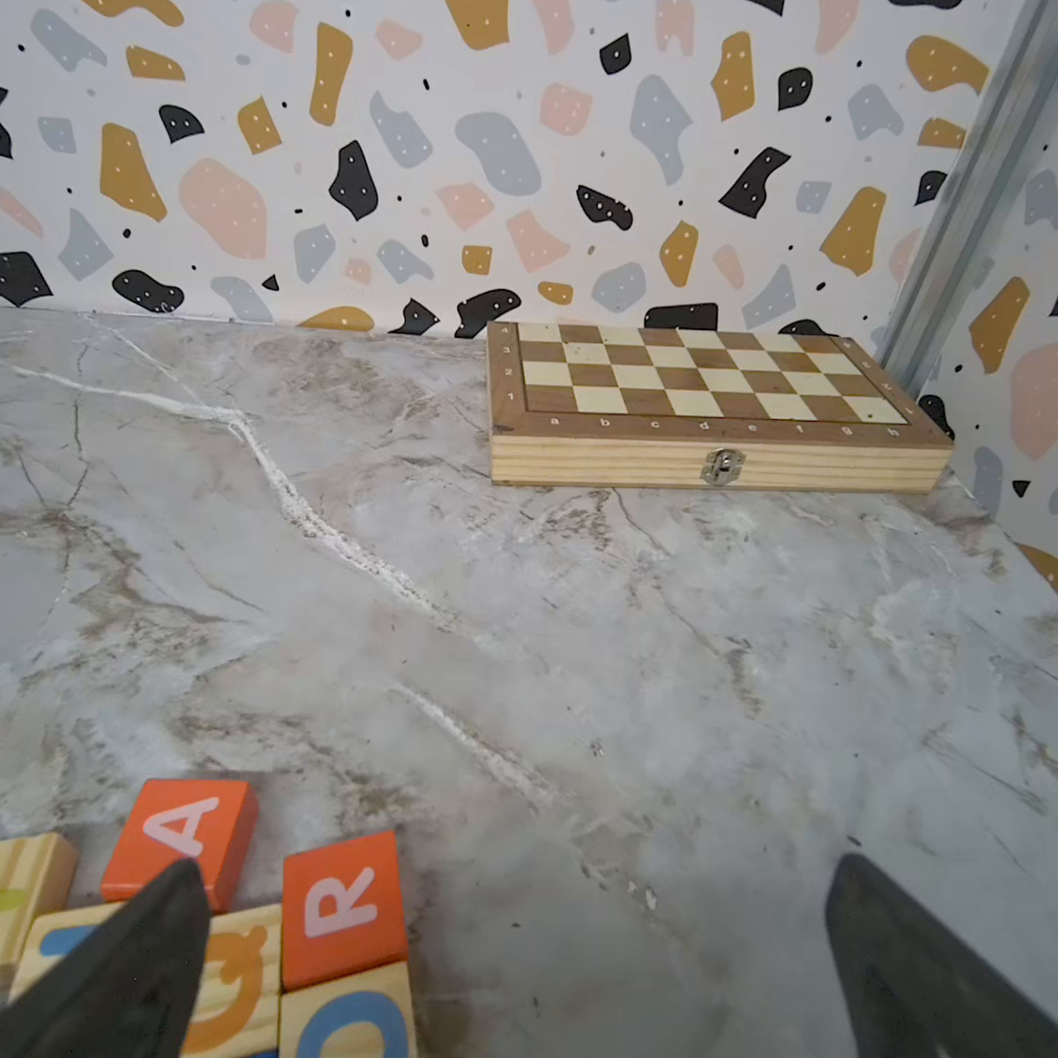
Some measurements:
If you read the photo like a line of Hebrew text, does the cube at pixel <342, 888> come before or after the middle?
after

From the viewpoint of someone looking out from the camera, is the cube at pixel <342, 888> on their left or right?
left

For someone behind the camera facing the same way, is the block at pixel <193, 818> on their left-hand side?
yes

